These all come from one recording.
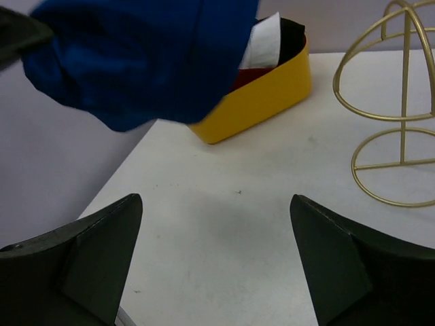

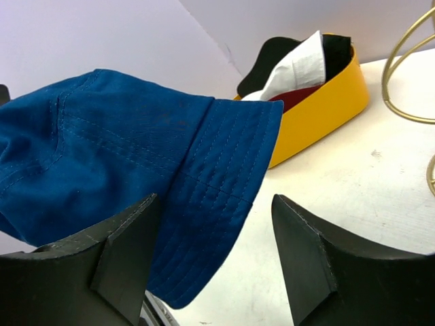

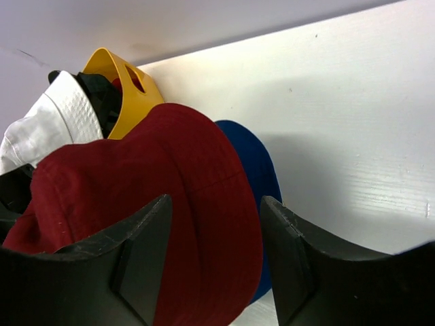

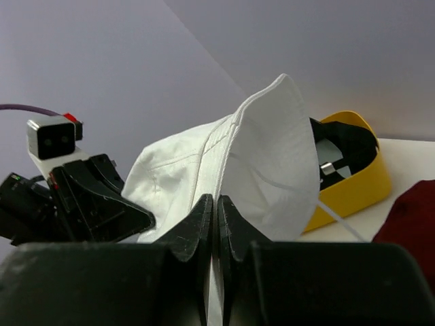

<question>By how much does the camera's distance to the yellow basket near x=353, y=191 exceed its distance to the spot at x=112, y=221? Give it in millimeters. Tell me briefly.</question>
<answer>Roughly 231 millimetres farther from the camera.</answer>
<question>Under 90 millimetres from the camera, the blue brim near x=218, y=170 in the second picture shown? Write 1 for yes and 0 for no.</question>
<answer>0</answer>
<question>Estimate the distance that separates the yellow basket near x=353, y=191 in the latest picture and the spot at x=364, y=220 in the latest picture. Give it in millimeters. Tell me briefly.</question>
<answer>Just about 80 millimetres.</answer>
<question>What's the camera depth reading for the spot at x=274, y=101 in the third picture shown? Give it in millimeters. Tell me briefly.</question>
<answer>374 millimetres or so.</answer>
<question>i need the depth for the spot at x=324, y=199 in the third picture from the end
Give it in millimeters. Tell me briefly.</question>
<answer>About 473 millimetres.</answer>
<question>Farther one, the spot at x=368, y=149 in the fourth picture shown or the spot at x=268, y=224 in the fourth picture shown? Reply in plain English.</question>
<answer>The spot at x=368, y=149 in the fourth picture shown, I'd say.</answer>
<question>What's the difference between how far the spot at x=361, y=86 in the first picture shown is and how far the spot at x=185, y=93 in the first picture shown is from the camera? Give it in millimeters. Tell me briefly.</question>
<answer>About 270 millimetres further away.</answer>
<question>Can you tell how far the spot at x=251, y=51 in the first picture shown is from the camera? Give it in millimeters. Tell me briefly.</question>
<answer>Somewhere near 487 millimetres.</answer>
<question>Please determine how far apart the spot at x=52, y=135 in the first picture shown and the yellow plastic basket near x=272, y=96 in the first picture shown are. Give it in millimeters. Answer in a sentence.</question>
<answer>The distance is about 537 millimetres.</answer>
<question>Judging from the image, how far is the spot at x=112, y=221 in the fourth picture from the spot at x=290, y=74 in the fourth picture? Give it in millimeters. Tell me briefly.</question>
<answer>About 569 millimetres apart.</answer>
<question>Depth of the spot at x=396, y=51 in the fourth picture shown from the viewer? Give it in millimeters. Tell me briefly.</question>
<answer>Roughly 447 millimetres from the viewpoint.</answer>
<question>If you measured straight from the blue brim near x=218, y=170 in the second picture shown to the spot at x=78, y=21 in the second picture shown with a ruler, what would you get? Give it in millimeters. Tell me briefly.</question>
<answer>About 700 millimetres, straight-line.</answer>
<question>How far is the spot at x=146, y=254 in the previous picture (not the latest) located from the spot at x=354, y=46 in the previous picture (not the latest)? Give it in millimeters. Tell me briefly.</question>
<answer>Around 332 millimetres.</answer>
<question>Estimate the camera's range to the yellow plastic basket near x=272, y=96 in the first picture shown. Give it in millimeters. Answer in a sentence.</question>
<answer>Its depth is about 537 millimetres.</answer>
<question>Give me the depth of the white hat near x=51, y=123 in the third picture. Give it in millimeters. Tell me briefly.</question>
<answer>Somewhere near 421 millimetres.</answer>
